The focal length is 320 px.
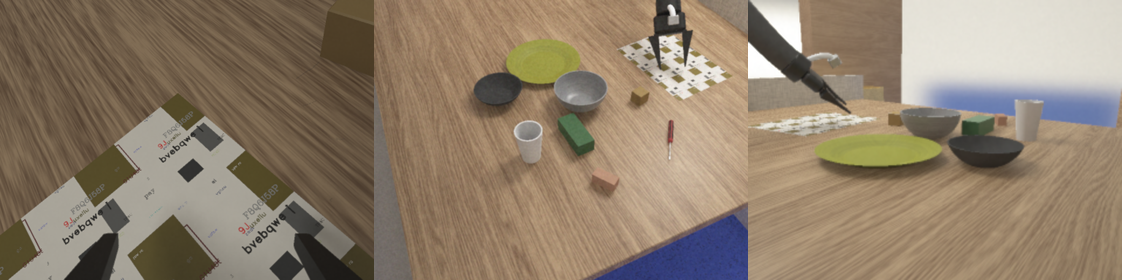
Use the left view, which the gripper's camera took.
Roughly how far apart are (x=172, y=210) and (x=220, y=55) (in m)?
0.108

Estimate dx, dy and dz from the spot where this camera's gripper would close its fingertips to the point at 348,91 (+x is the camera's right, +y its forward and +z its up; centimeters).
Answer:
(8.1, 6.0, 6.3)

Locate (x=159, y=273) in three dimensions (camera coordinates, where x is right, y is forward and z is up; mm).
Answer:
(-13, 151, -63)

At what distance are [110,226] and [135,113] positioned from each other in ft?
0.234

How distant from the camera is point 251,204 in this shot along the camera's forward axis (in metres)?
0.158

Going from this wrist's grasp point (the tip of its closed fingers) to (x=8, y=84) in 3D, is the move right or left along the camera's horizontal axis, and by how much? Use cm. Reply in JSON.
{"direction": "left", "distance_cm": 14.4}

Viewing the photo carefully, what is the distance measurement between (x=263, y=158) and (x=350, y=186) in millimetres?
43

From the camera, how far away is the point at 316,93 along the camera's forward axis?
0.183 m

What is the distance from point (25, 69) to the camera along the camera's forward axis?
252mm

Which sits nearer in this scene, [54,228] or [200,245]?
[200,245]

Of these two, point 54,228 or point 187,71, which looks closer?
point 54,228

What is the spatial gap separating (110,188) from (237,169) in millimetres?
71

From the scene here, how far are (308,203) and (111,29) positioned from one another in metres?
0.194

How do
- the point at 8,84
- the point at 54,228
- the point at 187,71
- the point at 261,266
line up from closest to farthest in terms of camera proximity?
1. the point at 261,266
2. the point at 54,228
3. the point at 187,71
4. the point at 8,84

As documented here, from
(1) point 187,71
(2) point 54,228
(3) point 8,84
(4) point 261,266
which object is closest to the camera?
(4) point 261,266

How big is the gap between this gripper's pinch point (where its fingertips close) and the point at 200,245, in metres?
0.038

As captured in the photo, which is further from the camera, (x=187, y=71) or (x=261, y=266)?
(x=187, y=71)

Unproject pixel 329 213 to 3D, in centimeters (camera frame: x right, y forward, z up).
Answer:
(6.5, 14.9, -3.4)

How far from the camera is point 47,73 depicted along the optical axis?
24.4cm

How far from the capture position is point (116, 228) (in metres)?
0.168

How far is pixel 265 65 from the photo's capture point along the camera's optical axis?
20.0cm

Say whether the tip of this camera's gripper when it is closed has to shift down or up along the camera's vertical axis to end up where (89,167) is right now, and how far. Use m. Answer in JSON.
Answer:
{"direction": "up", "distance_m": 0.020}

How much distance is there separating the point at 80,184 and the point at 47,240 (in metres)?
0.034

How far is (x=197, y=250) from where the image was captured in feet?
0.502

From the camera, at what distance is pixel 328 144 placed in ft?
0.543

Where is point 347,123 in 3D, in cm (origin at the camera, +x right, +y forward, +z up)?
(8.4, 16.9, 0.9)

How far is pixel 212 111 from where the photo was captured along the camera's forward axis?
7.57 inches
